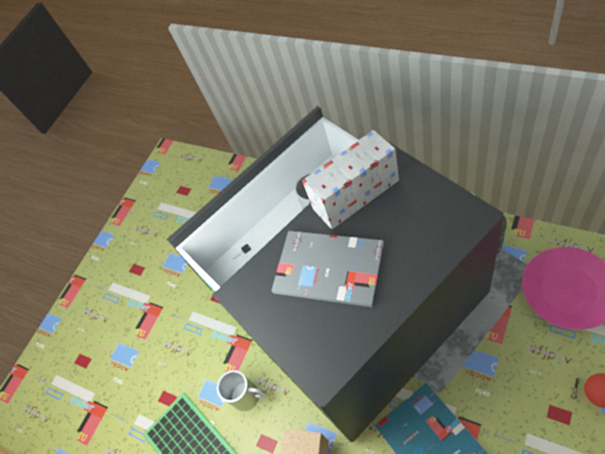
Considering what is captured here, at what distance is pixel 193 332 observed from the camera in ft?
4.482

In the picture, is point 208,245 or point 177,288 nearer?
point 208,245

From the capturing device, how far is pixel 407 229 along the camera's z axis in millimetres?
991

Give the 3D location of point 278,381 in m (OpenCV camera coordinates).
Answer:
(-0.057, 0.363, 1.252)

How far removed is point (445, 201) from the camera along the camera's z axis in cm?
100.3

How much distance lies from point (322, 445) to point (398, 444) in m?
0.159

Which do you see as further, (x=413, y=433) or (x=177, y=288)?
(x=177, y=288)

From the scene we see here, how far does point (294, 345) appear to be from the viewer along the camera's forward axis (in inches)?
36.41

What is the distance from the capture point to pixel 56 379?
54.51 inches

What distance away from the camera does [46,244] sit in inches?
99.12

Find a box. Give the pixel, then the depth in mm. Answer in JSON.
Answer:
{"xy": [353, 179], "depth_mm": 953}

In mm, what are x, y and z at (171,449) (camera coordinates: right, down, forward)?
(-297, 505, 1210)

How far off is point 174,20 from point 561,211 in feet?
8.191

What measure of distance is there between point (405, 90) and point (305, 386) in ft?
3.052

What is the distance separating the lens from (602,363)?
1.118 metres

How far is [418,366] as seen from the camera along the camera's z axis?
46.01 inches

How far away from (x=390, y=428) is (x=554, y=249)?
561 millimetres

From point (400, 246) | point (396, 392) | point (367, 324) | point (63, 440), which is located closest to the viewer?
point (367, 324)

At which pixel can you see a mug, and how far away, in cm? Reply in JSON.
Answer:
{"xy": [234, 389], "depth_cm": 126.2}
